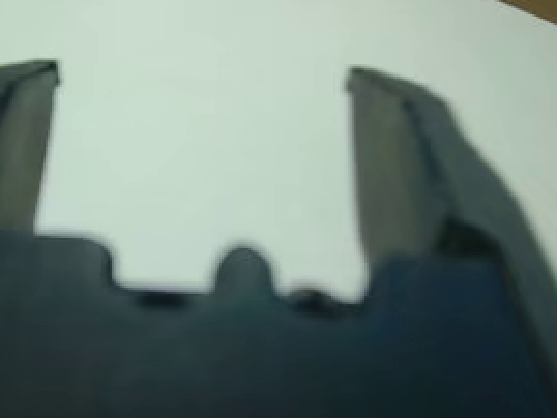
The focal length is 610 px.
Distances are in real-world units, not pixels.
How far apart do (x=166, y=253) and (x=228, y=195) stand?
6.9 centimetres

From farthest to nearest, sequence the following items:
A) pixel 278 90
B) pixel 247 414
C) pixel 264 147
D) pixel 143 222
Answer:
pixel 278 90 > pixel 264 147 > pixel 143 222 > pixel 247 414

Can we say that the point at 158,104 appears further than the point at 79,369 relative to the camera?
Yes

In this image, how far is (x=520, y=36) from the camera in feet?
2.410

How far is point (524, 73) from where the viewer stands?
64.5cm

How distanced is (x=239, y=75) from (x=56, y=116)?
0.553ft

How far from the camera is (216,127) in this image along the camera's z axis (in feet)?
1.445

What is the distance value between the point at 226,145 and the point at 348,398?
38.2 cm

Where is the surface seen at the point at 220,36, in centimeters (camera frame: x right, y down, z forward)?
(-5.5, -16.6, 57.1)

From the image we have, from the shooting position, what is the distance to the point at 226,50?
1.805ft

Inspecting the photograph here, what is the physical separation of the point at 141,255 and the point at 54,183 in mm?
79

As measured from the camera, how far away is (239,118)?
456 mm

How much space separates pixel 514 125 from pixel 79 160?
14.52 inches

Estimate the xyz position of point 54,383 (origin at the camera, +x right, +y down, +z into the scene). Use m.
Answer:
(-0.017, 0.013, 0.047)

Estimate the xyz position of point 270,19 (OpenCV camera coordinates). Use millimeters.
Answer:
(-8, -200, 632)

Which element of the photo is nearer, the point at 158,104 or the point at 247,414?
the point at 247,414

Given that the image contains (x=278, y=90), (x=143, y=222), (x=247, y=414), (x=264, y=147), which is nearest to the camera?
(x=247, y=414)

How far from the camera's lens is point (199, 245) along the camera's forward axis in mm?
341

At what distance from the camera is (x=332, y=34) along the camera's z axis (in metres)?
0.630

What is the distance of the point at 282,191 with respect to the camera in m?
0.396

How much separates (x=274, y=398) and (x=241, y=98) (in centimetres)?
44.6

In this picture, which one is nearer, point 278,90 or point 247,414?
point 247,414

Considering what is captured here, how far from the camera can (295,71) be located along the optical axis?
54.4cm
